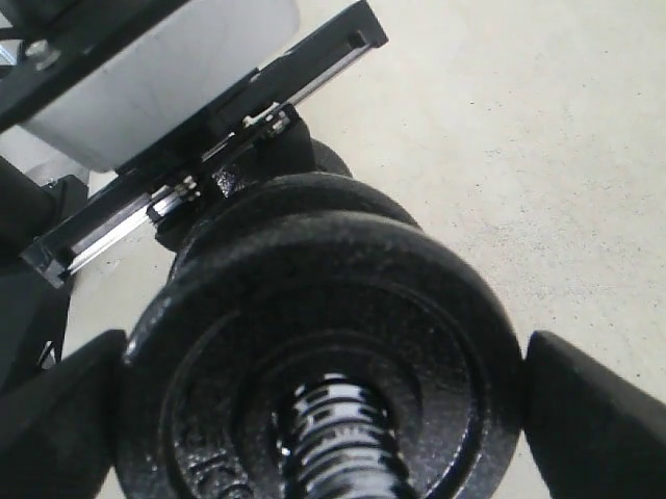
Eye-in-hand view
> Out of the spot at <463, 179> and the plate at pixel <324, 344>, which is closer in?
the plate at pixel <324, 344>
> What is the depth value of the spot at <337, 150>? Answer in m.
0.410 metres
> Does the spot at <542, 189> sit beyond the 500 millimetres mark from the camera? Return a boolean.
false
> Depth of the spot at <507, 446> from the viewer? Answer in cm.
11.5 centimetres
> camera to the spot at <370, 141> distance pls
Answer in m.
0.402 metres
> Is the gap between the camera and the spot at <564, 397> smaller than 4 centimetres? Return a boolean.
false
